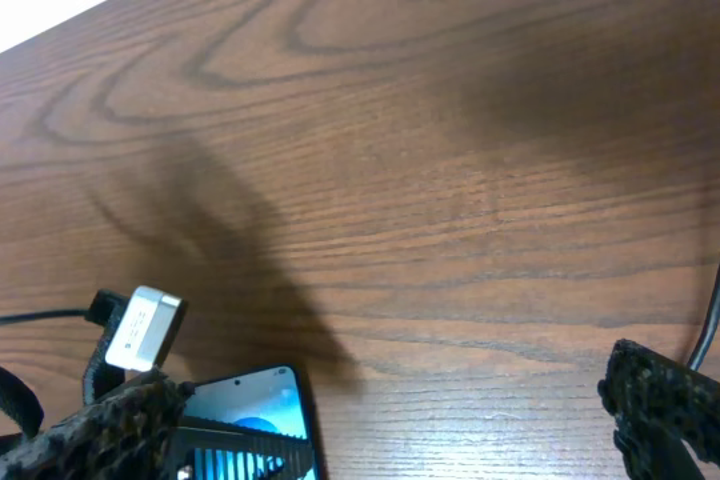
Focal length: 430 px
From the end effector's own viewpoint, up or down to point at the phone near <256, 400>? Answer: Down.
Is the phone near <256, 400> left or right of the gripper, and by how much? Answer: Left 0.077 m.
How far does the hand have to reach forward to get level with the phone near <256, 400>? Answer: 0.143 m.
